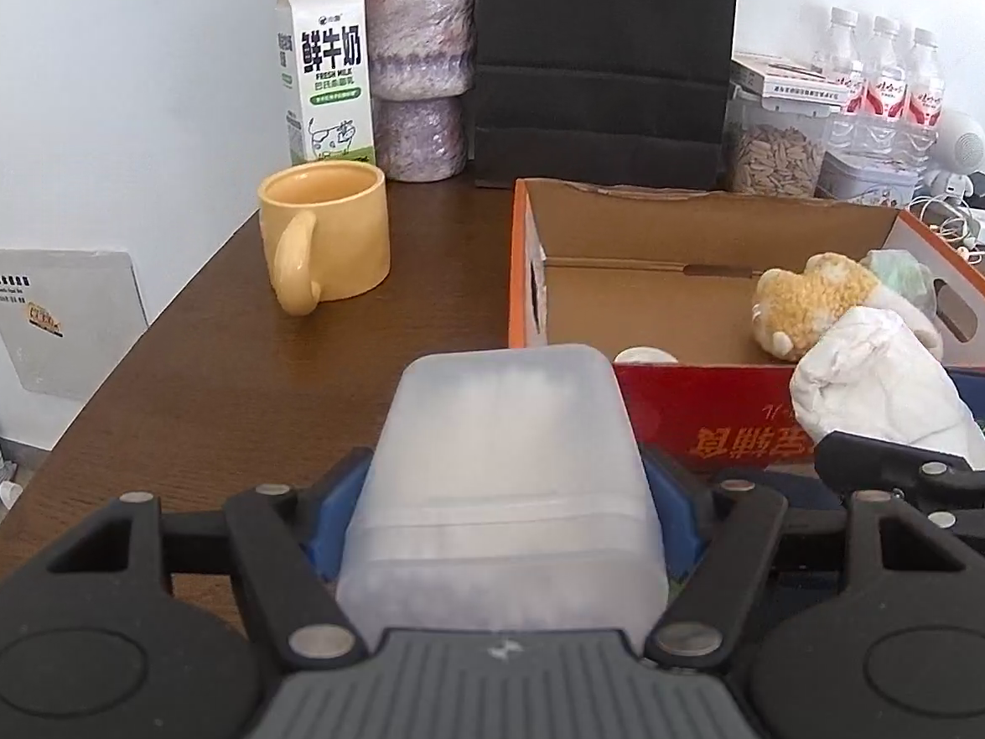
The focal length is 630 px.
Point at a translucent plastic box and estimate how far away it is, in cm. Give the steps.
Position in the image: (507, 483)
Edge pixels: (361, 492), (652, 498)
Span in the image = √((652 - 361)² + (498 - 492)²) = 291 px
True span ≈ 5.2 cm
Depth = focal length · true span / span in the image = 630 · 5.2 / 291 = 11.3 cm
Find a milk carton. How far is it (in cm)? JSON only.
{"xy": [327, 68], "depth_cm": 54.0}
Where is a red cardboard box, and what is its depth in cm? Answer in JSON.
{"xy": [721, 441], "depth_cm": 28.5}
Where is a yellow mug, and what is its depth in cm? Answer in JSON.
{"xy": [327, 240], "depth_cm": 41.4}
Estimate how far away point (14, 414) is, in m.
1.088
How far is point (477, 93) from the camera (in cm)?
60.6
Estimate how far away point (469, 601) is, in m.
0.088
